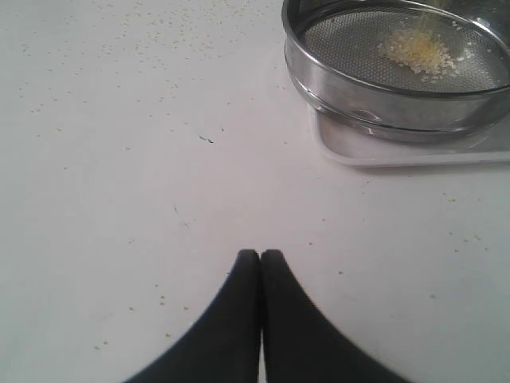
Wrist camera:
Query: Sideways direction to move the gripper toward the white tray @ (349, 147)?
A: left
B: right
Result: B: right
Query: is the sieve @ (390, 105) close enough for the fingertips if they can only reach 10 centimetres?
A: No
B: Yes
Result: A: No
